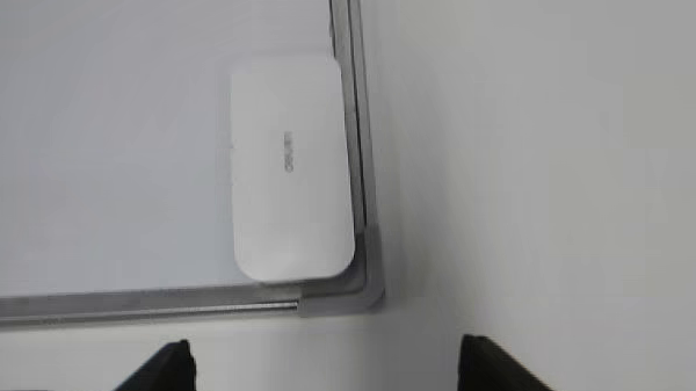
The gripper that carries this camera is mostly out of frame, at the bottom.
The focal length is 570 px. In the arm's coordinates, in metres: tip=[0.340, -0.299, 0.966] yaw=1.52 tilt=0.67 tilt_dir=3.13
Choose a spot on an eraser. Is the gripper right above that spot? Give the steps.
Eraser: at (291, 183)
Where the gripper would land: (329, 389)
Offset right in the image ≈ -0.019 m
Offset up in the image ≈ 0.111 m
Image right, in the arm's axes = (cos(yaw), sin(yaw)) = (cos(1.52), sin(1.52)) = (0.051, 0.999)
Image up, in the arm's axes = (-sin(yaw), cos(yaw)) = (-0.999, 0.051)
Move = offset right × image right + offset up × image up = -0.019 × (0.051, 0.999) + 0.111 × (-0.999, 0.051) = (-0.112, -0.013) m
Target = tip + move = (0.340, -0.299) + (-0.112, -0.013) = (0.228, -0.312) m
Distance to move = √((-0.112)² + (-0.013)²) = 0.113 m
Lined up (within 0.02 m)? 0.113 ≥ 0.02, so no
